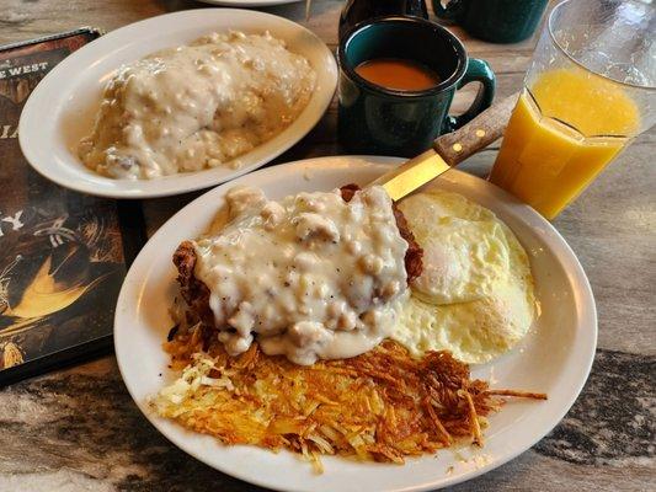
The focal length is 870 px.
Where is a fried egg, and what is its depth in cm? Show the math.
Pixel: (464, 281)
Opposite edges: (446, 191), (480, 362)
Apparent span = √((480 − 446)² + (362 − 191)²) = 174 px
Real span ≈ 10.8 cm
Depth = focal length × real span / apparent span = 870 × 10.8 / 174 = 54.0 cm
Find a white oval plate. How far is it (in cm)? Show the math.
Pixel: (132, 43)
Opposite edges: (19, 134), (331, 53)
Apparent span = √((331 − 19)² + (134 − 53)²) = 322 px
Real span ≈ 23.4 cm
Depth = focal length × real span / apparent span = 870 × 23.4 / 322 = 63.2 cm
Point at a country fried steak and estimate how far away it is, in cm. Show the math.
Pixel: (201, 290)
Opposite edges: (179, 283), (412, 234)
Apparent span = √((412 − 179)² + (283 − 234)²) = 238 px
Real span ≈ 13.9 cm
Depth = focal length × real span / apparent span = 870 × 13.9 / 238 = 50.8 cm
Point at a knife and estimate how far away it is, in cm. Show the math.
Pixel: (448, 150)
Opposite edges: (387, 191), (518, 96)
Apparent span = √((518 − 387)² + (191 − 96)²) = 162 px
Real span ≈ 10.7 cm
Depth = focal length × real span / apparent span = 870 × 10.7 / 162 = 57.5 cm
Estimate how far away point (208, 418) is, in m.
0.478
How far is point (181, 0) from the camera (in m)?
0.739
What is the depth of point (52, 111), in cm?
61.6
